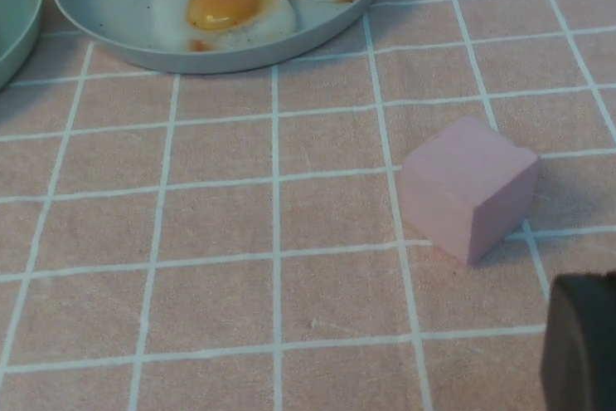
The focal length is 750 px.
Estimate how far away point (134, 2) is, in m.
0.417
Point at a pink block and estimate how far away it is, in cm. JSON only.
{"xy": [468, 174], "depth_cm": 26.2}
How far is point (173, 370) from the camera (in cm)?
25.8
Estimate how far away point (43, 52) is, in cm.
39.5
